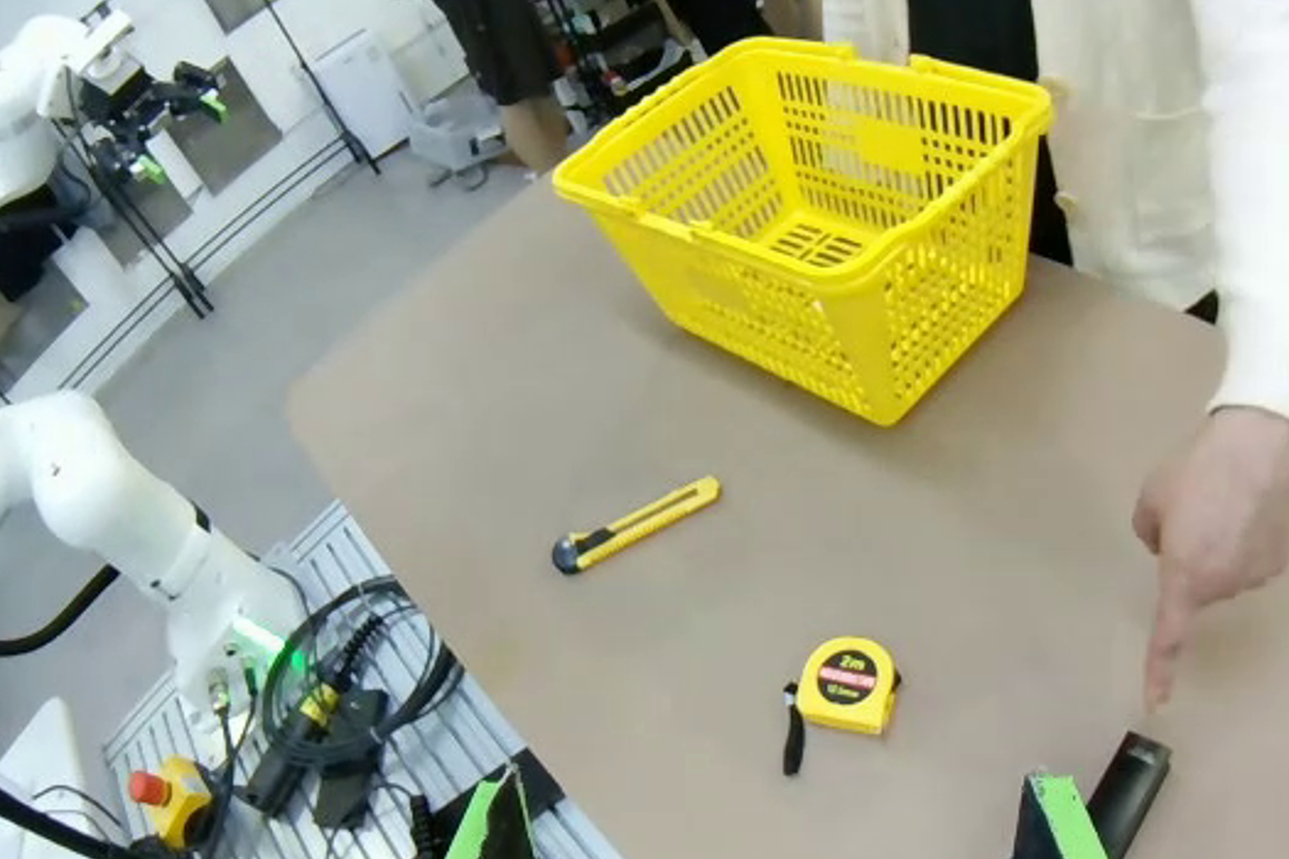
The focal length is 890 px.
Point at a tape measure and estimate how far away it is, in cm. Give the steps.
Position in the image: (848, 683)
Edge pixels: (791, 717), (895, 666)
Size in pixels = sqrt((895 - 791)^2 + (717 - 666)^2) = 116 px
Physical size: about 7.4 cm
Depth = focal length * physical size / size in pixels = 890 * 7.4 / 116 = 56.8 cm
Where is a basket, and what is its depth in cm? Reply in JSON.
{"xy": [816, 204], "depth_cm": 85.4}
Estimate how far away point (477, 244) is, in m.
1.073
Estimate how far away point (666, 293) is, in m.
0.767
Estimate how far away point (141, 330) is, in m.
3.688
